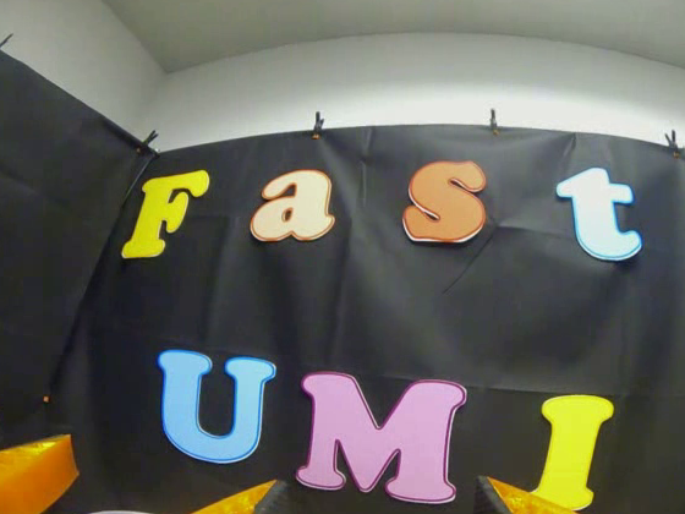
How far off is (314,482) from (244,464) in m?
0.17

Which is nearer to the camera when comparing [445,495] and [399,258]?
[445,495]

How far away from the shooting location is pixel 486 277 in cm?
74.9

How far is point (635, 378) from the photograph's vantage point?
59.7 centimetres

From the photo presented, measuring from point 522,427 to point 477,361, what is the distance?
0.17 meters

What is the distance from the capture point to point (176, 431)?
77.1 centimetres

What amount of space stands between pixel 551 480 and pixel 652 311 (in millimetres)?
458

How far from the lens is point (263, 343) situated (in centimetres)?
81.5

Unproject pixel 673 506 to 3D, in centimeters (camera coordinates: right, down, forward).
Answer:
(73.1, 58.9, 45.3)

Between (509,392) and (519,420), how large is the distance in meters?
0.07

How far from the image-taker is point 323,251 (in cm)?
84.4

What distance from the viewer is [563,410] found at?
0.61 metres

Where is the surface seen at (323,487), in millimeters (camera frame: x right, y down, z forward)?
(-48, 512, 653)

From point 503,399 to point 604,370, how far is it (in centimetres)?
22.8

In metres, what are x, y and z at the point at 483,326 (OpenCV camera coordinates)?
(0.274, 0.148, 0.715)

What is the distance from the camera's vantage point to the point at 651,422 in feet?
1.82

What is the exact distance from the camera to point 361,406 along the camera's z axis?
69.7 cm

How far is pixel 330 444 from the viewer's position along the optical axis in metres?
0.68

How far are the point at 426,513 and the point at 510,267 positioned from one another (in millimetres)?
590
